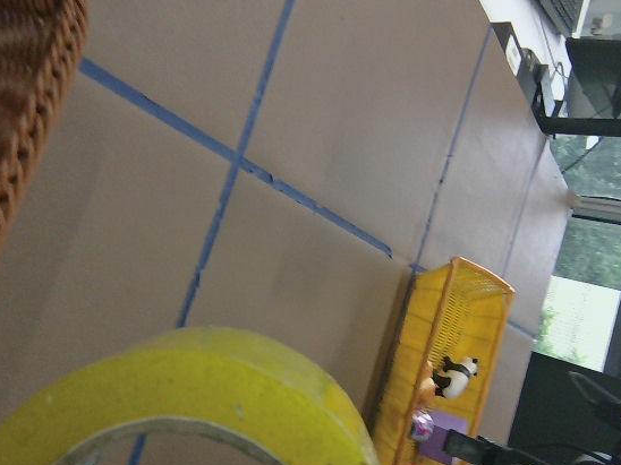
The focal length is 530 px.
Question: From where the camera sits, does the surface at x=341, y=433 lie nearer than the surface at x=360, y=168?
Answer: yes

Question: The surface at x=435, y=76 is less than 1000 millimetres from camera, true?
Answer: yes

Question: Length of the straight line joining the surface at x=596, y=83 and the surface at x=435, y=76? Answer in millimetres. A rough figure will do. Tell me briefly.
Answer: About 663 millimetres.

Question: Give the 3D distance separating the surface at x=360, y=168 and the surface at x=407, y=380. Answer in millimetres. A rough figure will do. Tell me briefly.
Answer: Just about 317 millimetres.

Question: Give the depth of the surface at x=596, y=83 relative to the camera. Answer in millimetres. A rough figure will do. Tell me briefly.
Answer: Roughly 1173 millimetres from the viewpoint.

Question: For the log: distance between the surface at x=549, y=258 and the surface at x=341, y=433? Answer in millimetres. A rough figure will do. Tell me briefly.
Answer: About 1405 millimetres apart.

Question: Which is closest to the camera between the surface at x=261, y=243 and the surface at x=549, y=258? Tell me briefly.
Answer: The surface at x=261, y=243.

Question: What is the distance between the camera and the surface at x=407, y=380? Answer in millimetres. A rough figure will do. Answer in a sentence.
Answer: I'd say 736 millimetres.

